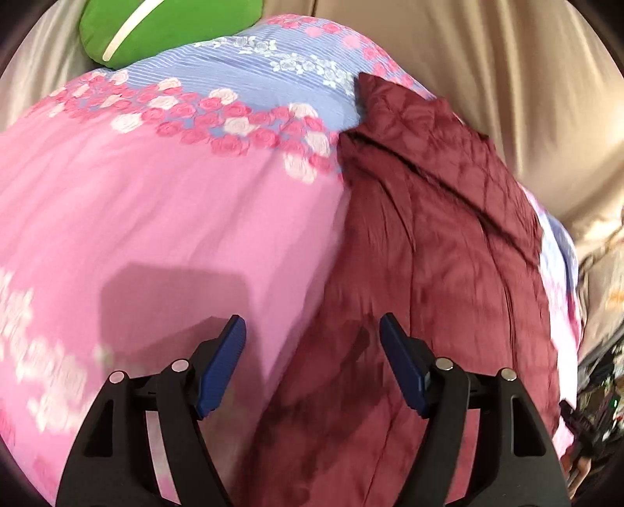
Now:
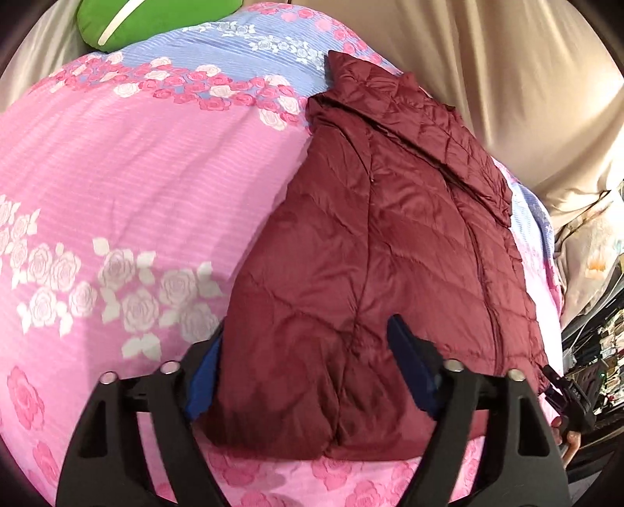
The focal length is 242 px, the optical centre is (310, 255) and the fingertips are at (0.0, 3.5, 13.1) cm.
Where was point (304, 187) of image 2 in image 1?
[344, 286]
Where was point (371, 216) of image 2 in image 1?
[413, 303]
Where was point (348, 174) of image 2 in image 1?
[389, 247]
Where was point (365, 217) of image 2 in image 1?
[407, 307]
